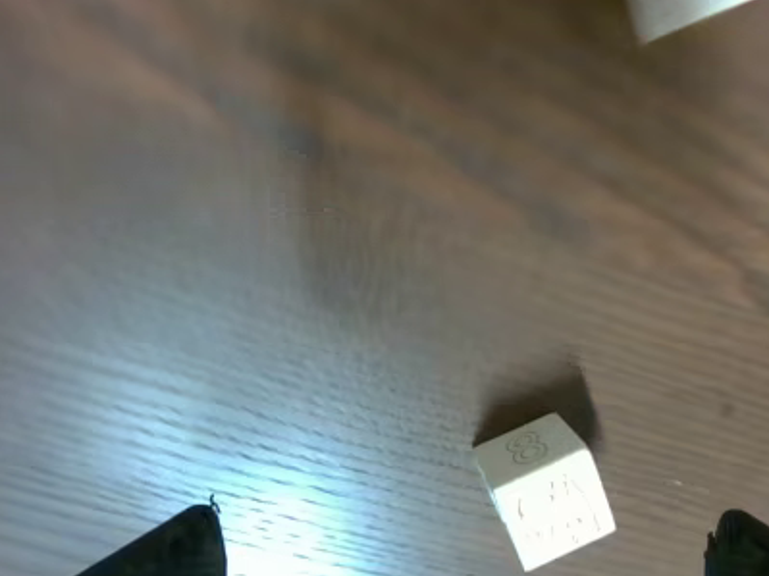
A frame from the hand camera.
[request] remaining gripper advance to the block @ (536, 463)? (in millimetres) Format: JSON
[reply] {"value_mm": 74}
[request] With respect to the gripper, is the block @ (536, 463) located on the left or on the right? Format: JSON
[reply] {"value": "right"}
